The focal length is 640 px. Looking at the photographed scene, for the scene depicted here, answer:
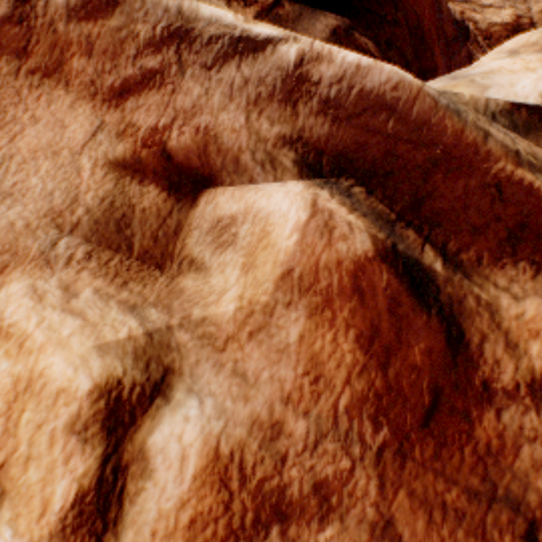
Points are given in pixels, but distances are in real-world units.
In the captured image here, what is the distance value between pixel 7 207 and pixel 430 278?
9.96 ft

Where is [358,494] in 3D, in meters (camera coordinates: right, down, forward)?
(0.47, 1.14, 3.59)

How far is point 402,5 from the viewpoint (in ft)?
35.9

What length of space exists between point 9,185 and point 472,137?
3.34 m

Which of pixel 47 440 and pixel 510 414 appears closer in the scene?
pixel 510 414

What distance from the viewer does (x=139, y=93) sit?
495 centimetres

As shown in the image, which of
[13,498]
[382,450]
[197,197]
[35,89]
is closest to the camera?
[382,450]

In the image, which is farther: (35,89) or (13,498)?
(35,89)

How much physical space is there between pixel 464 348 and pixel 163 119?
8.97 ft

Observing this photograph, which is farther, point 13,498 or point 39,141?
point 39,141

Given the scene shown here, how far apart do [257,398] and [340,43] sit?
7.43 metres

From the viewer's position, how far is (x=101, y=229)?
4731mm

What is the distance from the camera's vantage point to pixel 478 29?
113 ft

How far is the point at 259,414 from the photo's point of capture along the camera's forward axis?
377cm

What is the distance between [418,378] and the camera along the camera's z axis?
369 centimetres

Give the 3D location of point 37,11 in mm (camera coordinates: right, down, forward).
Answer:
(-1960, -2208, 5229)

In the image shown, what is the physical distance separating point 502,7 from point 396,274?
36446 millimetres

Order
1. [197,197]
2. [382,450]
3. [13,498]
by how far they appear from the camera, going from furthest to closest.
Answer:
[197,197], [13,498], [382,450]

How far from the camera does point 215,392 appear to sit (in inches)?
152

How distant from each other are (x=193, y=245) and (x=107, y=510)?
5.57 ft

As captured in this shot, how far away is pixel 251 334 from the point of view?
3831mm

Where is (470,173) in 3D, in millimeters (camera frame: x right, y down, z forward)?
(1259, -632, 3926)

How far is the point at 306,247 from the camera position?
381cm
